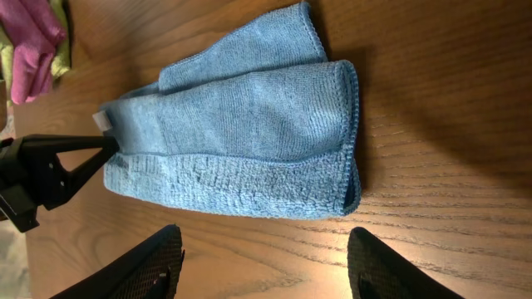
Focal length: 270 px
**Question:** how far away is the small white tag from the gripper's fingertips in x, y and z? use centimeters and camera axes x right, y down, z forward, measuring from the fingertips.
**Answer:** (-18.1, -6.9, 20.5)

